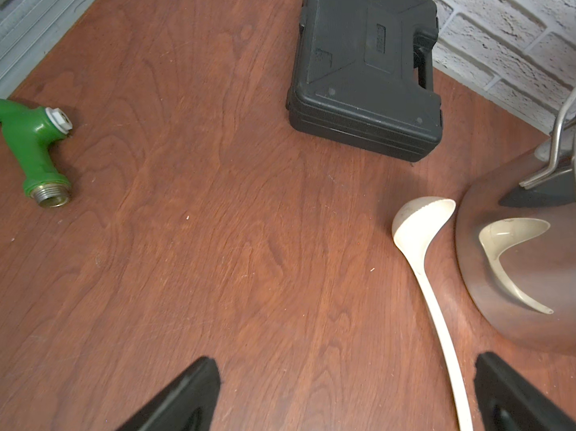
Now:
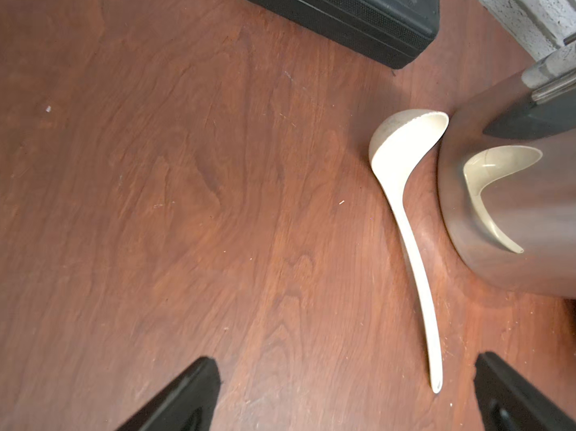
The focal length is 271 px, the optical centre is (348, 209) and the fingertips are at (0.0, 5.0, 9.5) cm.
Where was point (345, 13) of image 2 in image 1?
[371, 135]
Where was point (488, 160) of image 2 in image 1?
[502, 229]
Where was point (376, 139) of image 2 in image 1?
[396, 222]
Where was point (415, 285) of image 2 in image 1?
[439, 341]
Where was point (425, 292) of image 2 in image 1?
[448, 348]
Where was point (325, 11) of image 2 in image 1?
[357, 135]
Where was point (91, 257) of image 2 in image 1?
[203, 312]
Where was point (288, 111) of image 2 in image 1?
[331, 203]
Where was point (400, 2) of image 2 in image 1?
[409, 124]
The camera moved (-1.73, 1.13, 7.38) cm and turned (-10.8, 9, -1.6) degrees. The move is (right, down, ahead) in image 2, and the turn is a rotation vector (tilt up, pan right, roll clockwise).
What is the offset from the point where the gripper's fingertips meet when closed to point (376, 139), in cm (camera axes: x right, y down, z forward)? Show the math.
Match in image 1: (396, 222)
Lens distortion: small, but non-square pixels can throw off triangulation
Estimated depth: about 23.2 cm
Right of the camera: about 2.4 cm
Down from the camera: about -5.6 cm
From the fingertips = (right, down, depth) - fingertips = (2.4, -5.6, 23.2) - (0.0, 5.0, 9.5) = (2.4, -10.6, 13.7) cm
Between the fingers? no
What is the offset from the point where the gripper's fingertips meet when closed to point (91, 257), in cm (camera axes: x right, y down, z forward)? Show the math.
Match in image 1: (203, 312)
Lens distortion: small
Corrected for the turn = (203, 312) rotated by (10.8, -9, 1.6) degrees = (150, 259)
Disparity in x = 150 - 91 = 59 px
Pixels from centre = 150 - 348 = -198 px
Depth = (focal length * move right - pixels from centre * move ahead) / disparity = (271 * (-1.73) - (-198) * 7.38) / 59 = (-468.83 - (-1461.24)) / 59 = 992.41 / 59 = 16.8 cm
Right of the camera: about -16.0 cm
Down from the camera: about 2.8 cm
From the fingertips = (right, down, depth) - fingertips = (-16.0, 2.8, 16.8) - (0.0, 5.0, 9.5) = (-16.0, -2.2, 7.3) cm
Between the fingers? no
